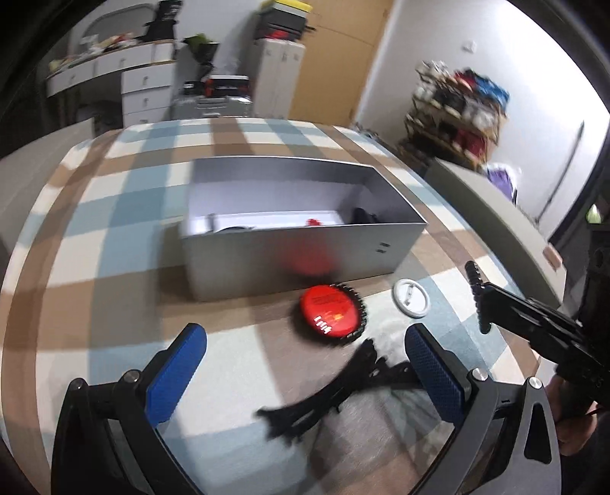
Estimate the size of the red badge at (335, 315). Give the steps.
True size: about 4.8 cm
Endpoints: (319, 285), (350, 342)
Size in the image = sqrt((350 - 319)^2 + (342 - 285)^2) = 65 px
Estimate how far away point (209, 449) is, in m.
0.09
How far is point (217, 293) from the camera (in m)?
0.15
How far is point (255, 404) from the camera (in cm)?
11.8
